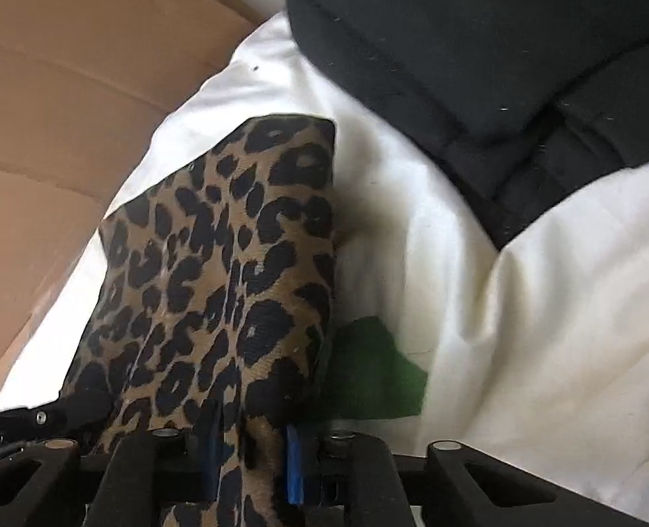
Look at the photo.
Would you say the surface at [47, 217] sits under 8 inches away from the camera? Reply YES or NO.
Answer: NO.
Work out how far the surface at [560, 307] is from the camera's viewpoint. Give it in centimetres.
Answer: The distance from the camera to the surface at [560, 307] is 14.4 centimetres.
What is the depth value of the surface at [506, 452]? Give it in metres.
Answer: From where the picture was taken, the surface at [506, 452] is about 0.139 metres away.
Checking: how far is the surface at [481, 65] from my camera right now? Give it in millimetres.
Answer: From where the picture was taken, the surface at [481, 65] is about 157 millimetres away.
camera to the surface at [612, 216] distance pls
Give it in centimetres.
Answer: From where the picture was taken, the surface at [612, 216] is about 13.6 centimetres away.
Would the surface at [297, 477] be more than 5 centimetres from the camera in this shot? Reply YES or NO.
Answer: YES.
